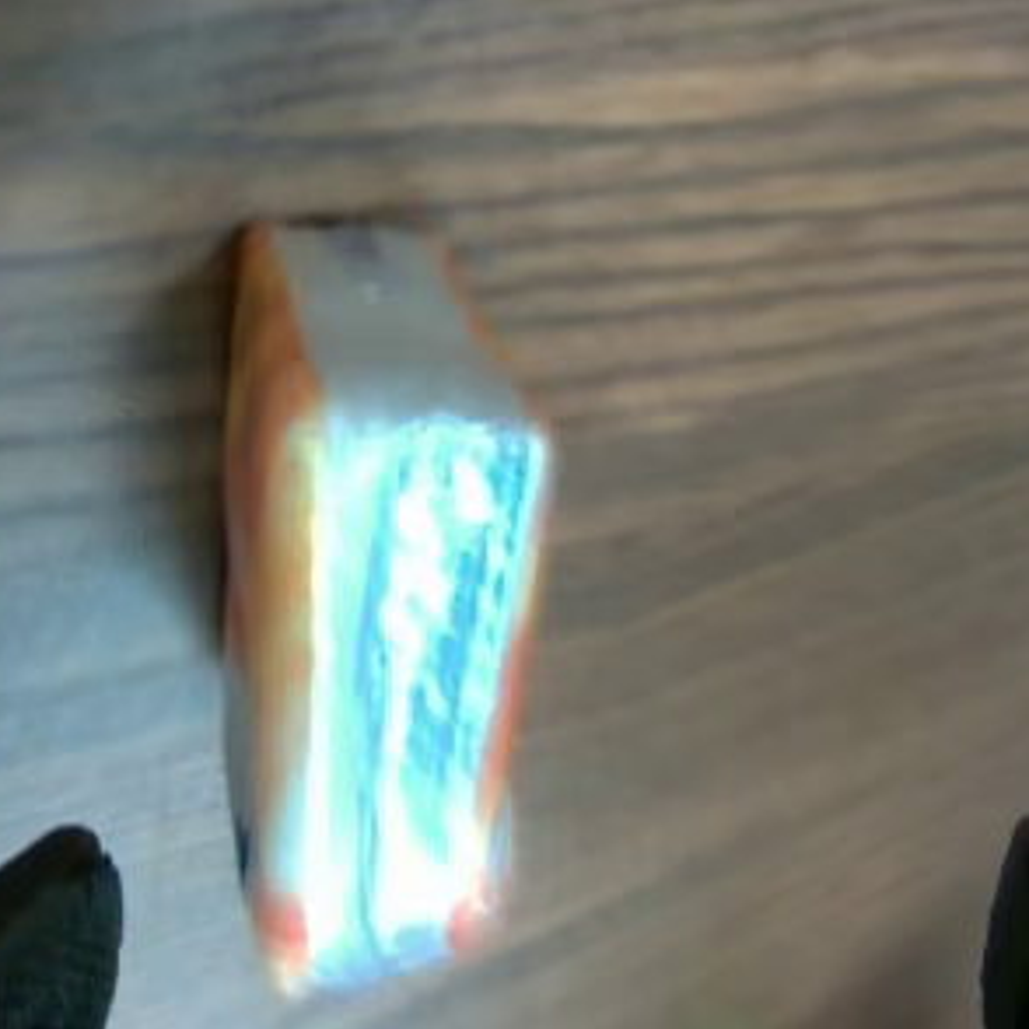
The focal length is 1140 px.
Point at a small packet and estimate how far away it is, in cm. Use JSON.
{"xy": [383, 432], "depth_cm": 9.6}
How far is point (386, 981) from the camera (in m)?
0.21
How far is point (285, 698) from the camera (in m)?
0.11
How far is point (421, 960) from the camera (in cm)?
21.3
